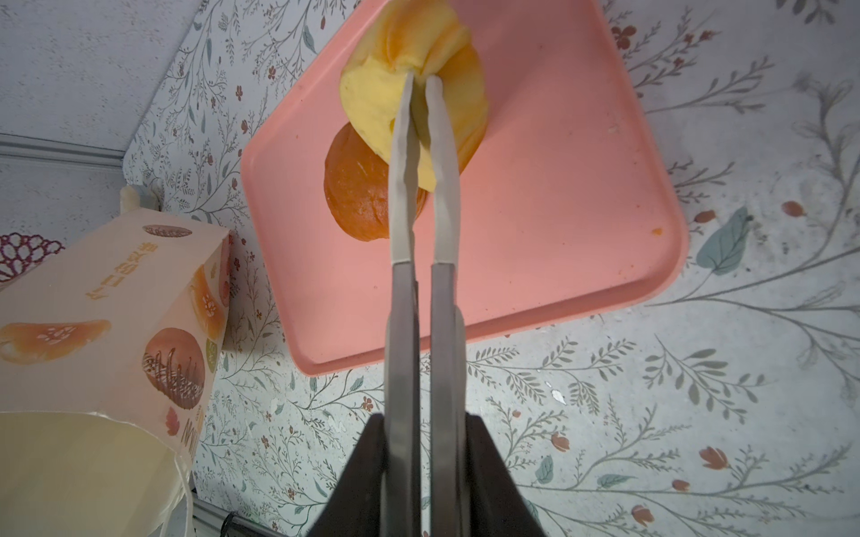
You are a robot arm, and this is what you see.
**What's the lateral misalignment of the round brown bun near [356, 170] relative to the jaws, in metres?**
0.048 m to the left

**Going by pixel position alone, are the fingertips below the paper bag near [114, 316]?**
Yes

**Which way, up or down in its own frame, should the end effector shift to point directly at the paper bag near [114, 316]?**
Down

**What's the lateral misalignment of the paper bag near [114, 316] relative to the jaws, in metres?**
0.283 m to the left

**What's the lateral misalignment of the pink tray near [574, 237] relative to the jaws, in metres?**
0.095 m to the right

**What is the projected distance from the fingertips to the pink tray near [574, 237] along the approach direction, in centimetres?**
Roughly 11.3 cm

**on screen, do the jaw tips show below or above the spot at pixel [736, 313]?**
Below

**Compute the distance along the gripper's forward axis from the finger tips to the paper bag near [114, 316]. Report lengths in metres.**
Roughly 0.164 m

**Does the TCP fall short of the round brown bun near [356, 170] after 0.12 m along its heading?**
Yes

